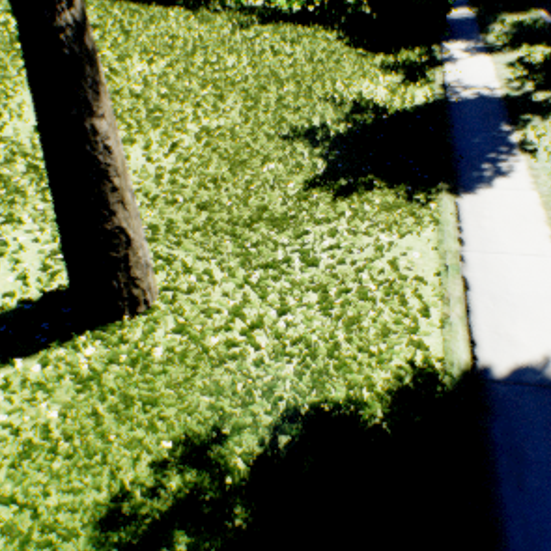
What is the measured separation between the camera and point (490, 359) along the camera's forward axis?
19.2ft

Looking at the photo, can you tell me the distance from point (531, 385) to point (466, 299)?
4.42 ft

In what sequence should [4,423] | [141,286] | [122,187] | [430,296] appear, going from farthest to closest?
[430,296]
[141,286]
[122,187]
[4,423]

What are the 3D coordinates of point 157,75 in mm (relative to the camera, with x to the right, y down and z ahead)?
(-2329, -4029, 11937)

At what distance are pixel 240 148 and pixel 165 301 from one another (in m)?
3.99

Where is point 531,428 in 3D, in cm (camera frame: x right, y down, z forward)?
(223, 132, 514)

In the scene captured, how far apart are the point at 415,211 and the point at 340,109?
394 centimetres

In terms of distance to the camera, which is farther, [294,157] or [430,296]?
[294,157]

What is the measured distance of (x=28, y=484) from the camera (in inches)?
183

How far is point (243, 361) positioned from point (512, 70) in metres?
10.9

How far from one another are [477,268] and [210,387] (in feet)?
11.8

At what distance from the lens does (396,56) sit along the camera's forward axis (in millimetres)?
14143

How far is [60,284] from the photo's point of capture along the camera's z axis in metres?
6.51

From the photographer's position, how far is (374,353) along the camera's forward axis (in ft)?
19.5

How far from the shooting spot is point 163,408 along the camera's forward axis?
5255 millimetres

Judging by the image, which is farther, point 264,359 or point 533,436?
point 264,359

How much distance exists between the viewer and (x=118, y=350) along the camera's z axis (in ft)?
18.9

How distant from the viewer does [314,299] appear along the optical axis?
262 inches

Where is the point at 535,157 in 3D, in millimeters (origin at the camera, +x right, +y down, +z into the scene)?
(4236, -1932, 9444)

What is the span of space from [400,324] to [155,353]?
8.30 feet

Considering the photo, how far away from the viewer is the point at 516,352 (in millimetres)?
5906

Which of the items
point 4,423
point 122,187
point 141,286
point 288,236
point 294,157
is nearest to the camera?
point 4,423

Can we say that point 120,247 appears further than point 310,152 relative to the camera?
No
